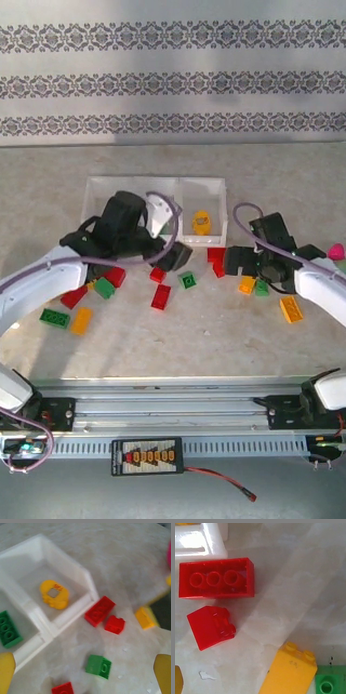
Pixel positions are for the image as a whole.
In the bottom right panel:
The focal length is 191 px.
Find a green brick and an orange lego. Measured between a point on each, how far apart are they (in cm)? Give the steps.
Green brick: at (333, 693), depth ≈ 13.4 cm
Orange lego: at (287, 683), depth ≈ 13.8 cm
Gap across the image ≈ 3.3 cm
Depth gap = 13.8 − 13.4 = 0.4 cm
Distance = √(gap across the image² + depth gap²) = √(3.3² + 0.4²) = 3.3 cm
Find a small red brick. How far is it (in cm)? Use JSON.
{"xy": [211, 627], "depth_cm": 15.1}
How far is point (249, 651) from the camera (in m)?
0.176
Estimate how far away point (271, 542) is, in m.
0.181
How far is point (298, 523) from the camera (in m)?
0.178
